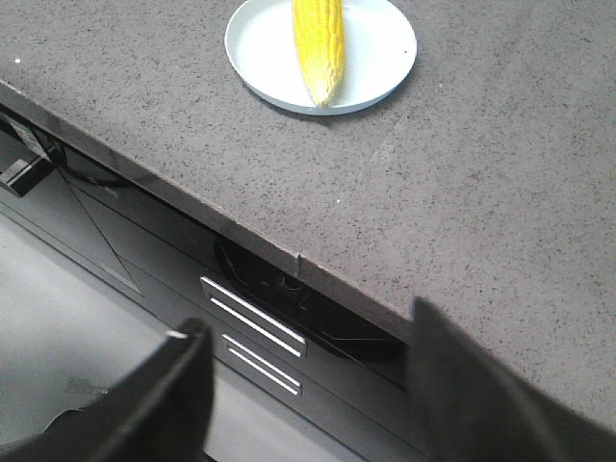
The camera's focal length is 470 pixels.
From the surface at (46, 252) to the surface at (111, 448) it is 53.1 inches.
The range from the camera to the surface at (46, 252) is 49.1 inches.
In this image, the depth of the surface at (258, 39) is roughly 19.0 inches.
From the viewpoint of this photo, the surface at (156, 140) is 16.4 inches away.
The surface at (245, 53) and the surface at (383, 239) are 9.3 inches apart.
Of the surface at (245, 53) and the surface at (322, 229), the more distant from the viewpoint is the surface at (245, 53).
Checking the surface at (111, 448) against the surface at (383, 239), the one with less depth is the surface at (111, 448).
